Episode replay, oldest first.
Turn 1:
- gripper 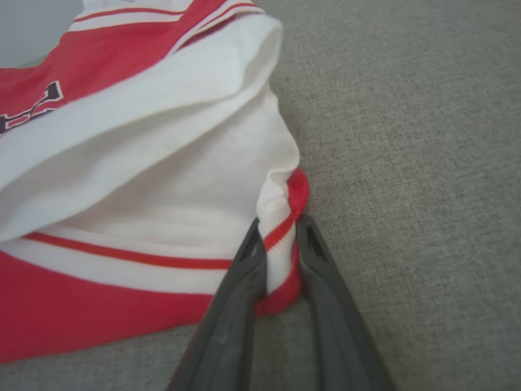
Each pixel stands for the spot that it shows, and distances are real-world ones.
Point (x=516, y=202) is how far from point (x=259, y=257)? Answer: approximately 0.086 m
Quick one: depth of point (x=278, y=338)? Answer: approximately 0.078 m
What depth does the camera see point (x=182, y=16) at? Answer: approximately 0.212 m
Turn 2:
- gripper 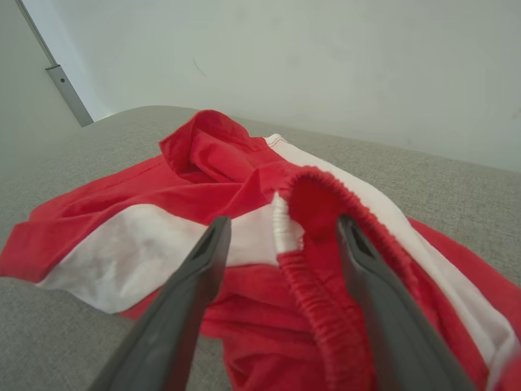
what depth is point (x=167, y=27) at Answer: approximately 0.576 m
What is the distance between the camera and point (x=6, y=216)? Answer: approximately 0.238 m
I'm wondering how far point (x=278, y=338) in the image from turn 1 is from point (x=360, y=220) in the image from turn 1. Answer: approximately 0.047 m
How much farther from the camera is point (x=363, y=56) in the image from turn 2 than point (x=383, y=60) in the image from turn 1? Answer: 0.226 m
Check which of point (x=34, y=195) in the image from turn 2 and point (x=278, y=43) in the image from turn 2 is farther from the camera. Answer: point (x=278, y=43) in the image from turn 2
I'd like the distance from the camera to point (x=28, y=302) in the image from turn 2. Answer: approximately 0.156 m
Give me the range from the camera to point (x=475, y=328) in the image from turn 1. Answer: approximately 0.064 m
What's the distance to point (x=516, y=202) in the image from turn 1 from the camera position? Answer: approximately 0.077 m
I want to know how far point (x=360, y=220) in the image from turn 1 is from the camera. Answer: approximately 0.089 m
